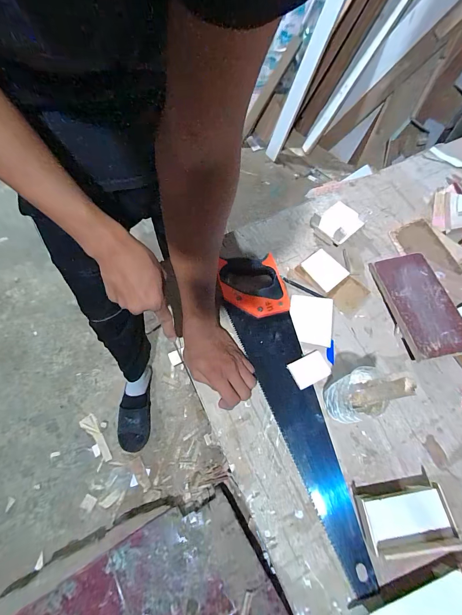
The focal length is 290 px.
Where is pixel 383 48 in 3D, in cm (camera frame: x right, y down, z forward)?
(69.9, -118.8, 134.6)

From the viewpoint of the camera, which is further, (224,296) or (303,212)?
(303,212)

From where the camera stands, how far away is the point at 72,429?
107.3cm

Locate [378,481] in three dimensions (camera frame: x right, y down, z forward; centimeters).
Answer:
(21.1, 24.8, 41.8)

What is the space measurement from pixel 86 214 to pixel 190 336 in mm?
215

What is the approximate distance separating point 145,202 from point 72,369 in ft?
3.02

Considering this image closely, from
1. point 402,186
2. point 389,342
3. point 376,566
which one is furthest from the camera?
point 402,186

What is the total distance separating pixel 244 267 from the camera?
0.56 m

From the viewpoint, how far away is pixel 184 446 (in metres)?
1.06

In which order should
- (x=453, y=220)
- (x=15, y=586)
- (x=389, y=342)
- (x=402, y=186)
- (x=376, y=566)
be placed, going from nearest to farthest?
1. (x=376, y=566)
2. (x=389, y=342)
3. (x=453, y=220)
4. (x=402, y=186)
5. (x=15, y=586)

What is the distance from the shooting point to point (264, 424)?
1.491 ft

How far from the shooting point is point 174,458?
1.04 meters

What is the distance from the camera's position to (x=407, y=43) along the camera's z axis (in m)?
1.28

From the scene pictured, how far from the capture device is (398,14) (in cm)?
127.4

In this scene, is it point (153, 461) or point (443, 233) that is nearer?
point (443, 233)

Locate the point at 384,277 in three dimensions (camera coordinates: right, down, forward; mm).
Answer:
(277, -54, 528)

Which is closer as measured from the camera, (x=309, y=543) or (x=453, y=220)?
(x=309, y=543)

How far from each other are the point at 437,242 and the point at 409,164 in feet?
0.85

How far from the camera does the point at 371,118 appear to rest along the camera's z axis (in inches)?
58.82

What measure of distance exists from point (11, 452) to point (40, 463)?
115mm

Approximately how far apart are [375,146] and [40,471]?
2034 mm

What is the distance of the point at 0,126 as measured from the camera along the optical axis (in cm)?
29.7

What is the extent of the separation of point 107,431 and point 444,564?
1.01 meters
